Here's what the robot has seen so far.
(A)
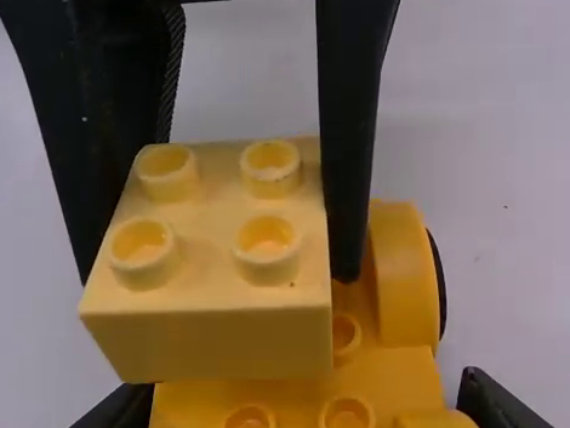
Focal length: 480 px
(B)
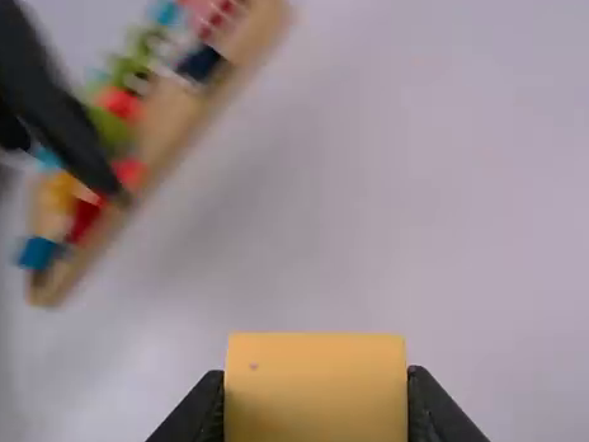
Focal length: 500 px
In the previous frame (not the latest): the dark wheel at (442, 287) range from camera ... 0.09 metres
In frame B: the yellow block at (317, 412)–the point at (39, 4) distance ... 0.78 metres
